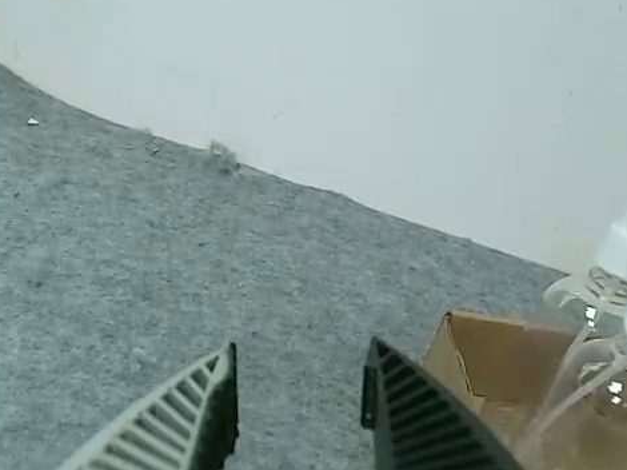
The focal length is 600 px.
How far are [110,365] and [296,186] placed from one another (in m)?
0.24

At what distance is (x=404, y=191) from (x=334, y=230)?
72mm

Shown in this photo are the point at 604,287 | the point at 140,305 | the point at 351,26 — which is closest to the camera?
the point at 604,287

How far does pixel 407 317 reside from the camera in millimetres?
372

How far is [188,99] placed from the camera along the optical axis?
48.8cm

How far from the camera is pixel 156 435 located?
95 mm

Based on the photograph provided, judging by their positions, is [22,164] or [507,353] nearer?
[507,353]

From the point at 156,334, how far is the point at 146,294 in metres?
0.03

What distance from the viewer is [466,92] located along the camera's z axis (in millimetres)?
430

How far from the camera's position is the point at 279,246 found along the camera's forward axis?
406 mm

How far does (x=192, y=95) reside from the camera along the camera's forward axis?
0.49 metres

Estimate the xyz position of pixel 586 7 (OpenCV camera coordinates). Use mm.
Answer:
(170, -142, 388)

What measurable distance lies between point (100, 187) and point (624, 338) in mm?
340

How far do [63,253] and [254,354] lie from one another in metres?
0.13

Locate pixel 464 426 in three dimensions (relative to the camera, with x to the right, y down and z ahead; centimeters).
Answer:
(2.4, 3.1, 9.6)

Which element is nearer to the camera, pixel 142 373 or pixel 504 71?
pixel 142 373

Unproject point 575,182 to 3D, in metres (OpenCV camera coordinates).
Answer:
(0.188, -0.037, 0.438)

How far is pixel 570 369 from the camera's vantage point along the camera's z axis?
8.98 inches

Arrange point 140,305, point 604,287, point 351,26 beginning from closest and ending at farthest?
point 604,287
point 140,305
point 351,26

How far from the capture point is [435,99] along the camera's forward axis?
0.44 m

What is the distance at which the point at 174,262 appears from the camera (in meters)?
0.37

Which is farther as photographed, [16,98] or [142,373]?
[16,98]

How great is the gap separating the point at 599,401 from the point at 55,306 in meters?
0.26
